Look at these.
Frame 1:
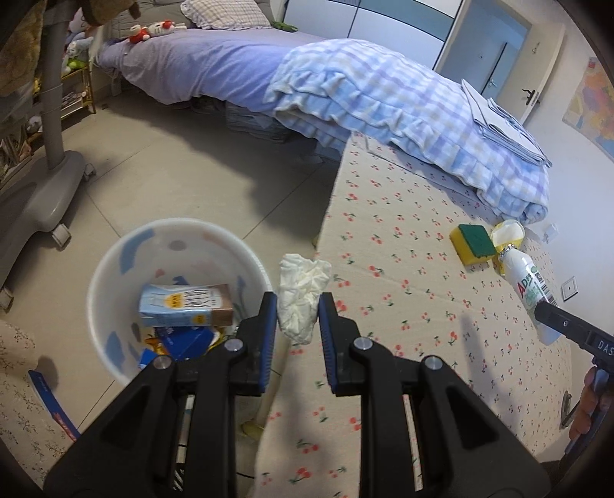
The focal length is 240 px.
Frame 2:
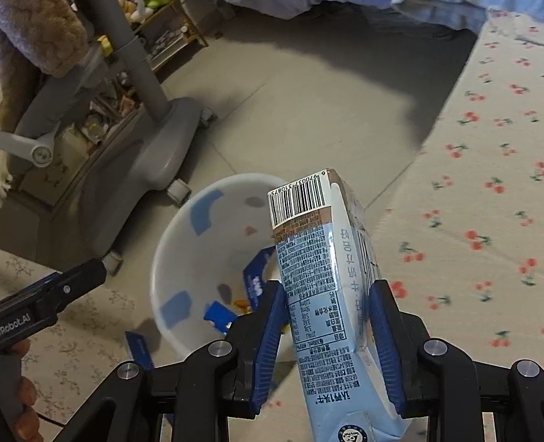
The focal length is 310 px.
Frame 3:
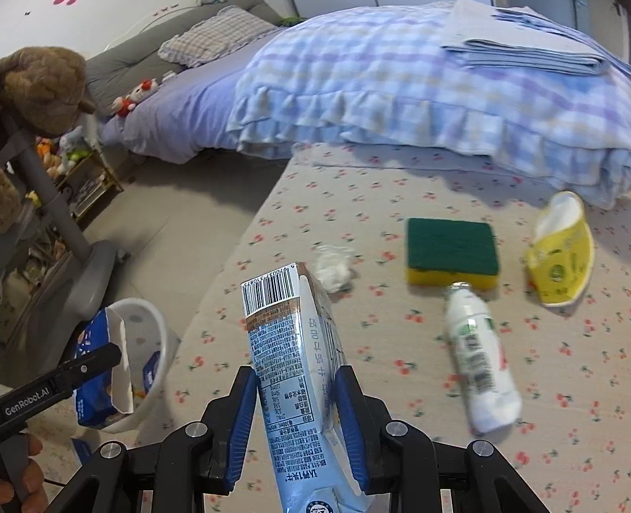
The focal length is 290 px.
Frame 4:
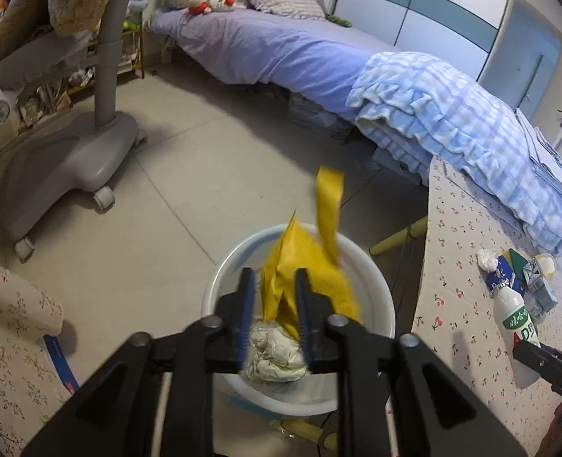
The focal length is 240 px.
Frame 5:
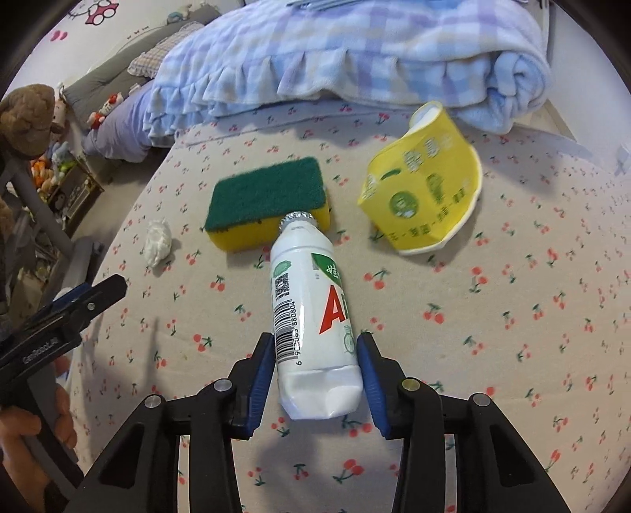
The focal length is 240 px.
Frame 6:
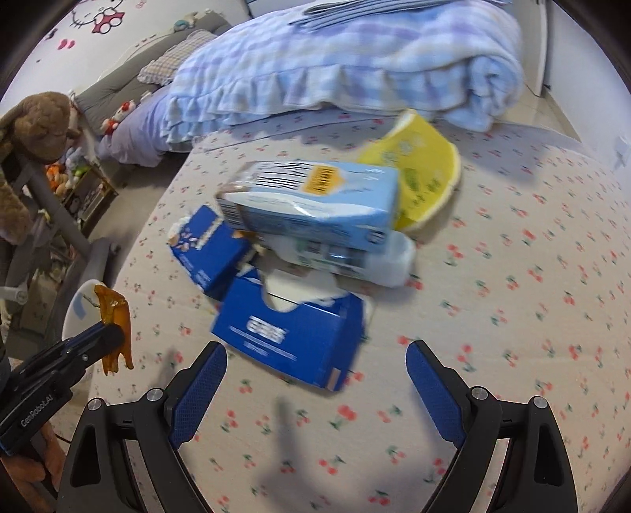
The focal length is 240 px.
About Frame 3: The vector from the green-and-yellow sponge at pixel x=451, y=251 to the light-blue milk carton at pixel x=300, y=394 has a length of 0.191 m.
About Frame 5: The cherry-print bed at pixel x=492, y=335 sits 0.120 m from the camera.
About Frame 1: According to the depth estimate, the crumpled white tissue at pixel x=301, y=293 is 0.116 m from the camera.
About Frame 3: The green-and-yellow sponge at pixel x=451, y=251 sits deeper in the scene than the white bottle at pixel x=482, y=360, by 0.065 m.
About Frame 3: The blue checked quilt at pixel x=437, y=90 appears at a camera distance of 0.284 m.
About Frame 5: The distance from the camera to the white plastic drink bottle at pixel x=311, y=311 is 0.110 m.
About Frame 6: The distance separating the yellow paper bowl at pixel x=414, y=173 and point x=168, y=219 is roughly 0.301 m.
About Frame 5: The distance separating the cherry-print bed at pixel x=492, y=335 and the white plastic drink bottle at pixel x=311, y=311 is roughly 0.114 m.
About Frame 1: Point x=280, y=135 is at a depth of 0.871 m.
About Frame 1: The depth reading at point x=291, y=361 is 0.172 m.
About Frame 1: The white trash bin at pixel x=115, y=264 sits 0.186 m from the camera.
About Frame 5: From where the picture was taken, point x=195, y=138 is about 0.281 m away.
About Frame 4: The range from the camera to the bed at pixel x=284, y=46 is 0.584 m.
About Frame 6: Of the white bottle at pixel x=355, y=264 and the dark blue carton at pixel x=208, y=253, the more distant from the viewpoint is the dark blue carton.
